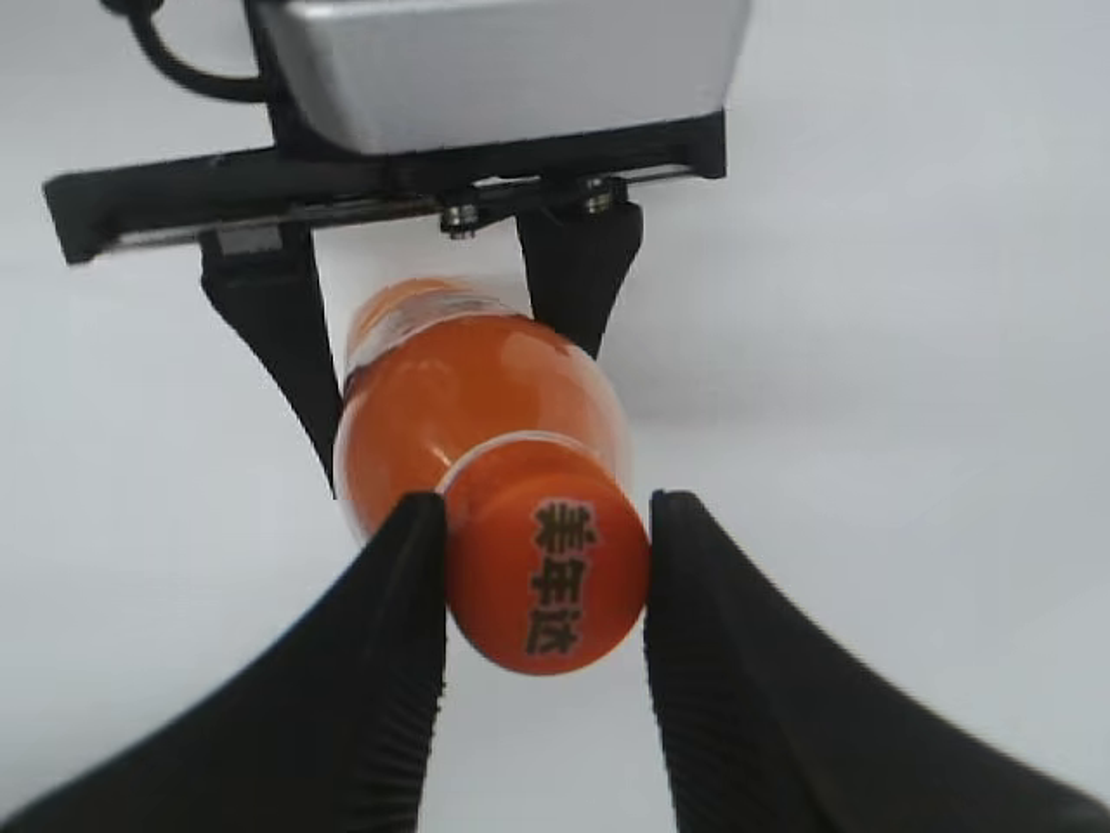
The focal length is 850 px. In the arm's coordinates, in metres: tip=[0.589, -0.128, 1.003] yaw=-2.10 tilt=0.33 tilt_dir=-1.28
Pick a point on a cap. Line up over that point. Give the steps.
Cap: pixel (548, 556)
Spot straight below the gripper: (550, 562)
Offset right in the image ≈ -0.002 m
Offset up in the image ≈ 0.005 m
Image right, in the arm's axes = (cos(yaw), sin(yaw)) = (cos(-2.10), sin(-2.10)) = (-0.505, -0.863)
Image up, in the arm's axes = (-sin(yaw), cos(yaw)) = (0.863, -0.505)
Move = offset right · image right + offset up · image up = -0.002 · (-0.505, -0.863) + 0.005 · (0.863, -0.505) = (0.005, -0.001) m
New position = tip + move = (0.589, -0.128) + (0.005, -0.001) = (0.594, -0.129) m
Distance to move = √(0.005² + (-0.001)²) = 0.005 m
Lined up before moving (within 0.02 m)? 0.005 < 0.02, so yes
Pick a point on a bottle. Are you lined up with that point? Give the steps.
Bottle: pixel (472, 403)
Spot straight below the gripper: (550, 562)
Offset right in the image ≈ -0.005 m
Offset up in the image ≈ 0.017 m
Image right, in the arm's axes = (cos(yaw), sin(yaw)) = (cos(-2.10), sin(-2.10)) = (-0.505, -0.863)
Image up, in the arm's axes = (-sin(yaw), cos(yaw)) = (0.863, -0.505)
Move = offset right · image right + offset up · image up = -0.005 · (-0.505, -0.863) + 0.017 · (0.863, -0.505) = (0.017, -0.004) m
New position = tip + move = (0.589, -0.128) + (0.017, -0.004) = (0.606, -0.132) m
Distance to move = √(0.017² + (-0.004)²) = 0.017 m
Lined up (within 0.02 m)? 0.017 < 0.02, so yes
